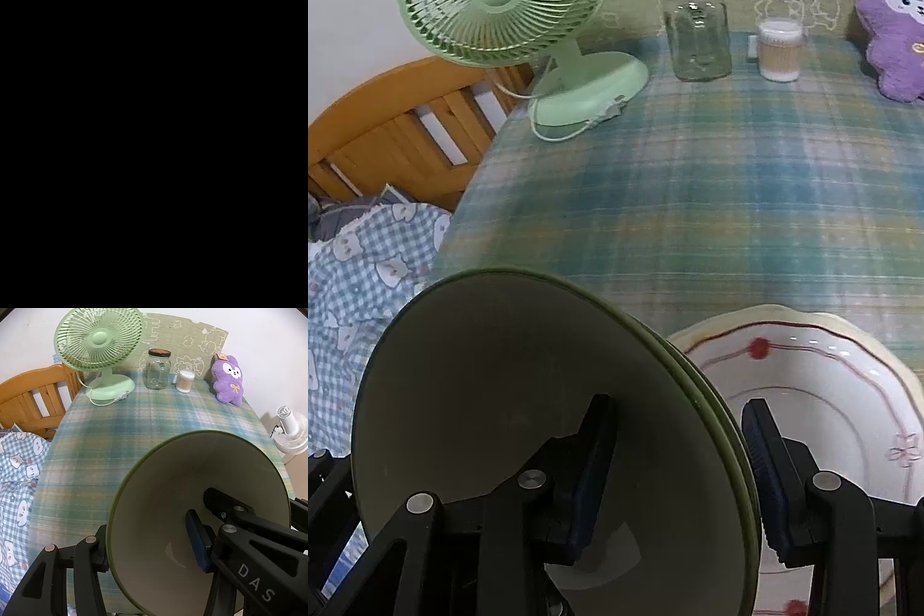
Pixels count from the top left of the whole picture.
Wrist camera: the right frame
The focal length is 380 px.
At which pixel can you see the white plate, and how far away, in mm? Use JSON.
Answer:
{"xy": [835, 382], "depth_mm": 187}

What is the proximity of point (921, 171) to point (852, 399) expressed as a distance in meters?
0.267

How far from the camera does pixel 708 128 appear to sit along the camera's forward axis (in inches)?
14.36

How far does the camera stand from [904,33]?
258 millimetres

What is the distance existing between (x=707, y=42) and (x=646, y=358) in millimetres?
424

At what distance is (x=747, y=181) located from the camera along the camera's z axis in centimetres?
31.8

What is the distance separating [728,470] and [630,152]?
365mm

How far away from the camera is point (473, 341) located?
0.378 feet

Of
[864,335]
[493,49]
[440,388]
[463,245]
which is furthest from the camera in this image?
[463,245]

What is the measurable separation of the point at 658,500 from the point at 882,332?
218mm

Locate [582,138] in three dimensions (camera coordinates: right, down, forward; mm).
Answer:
(-45, -196, 413)

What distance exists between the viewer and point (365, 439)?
103mm

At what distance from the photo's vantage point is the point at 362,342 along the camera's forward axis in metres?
0.626

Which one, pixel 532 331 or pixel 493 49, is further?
pixel 493 49

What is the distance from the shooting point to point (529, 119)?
468 millimetres

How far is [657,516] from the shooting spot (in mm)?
107

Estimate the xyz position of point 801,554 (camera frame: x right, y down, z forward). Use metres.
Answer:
(0.035, 0.050, 0.058)

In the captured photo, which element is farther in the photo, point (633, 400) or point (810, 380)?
point (810, 380)
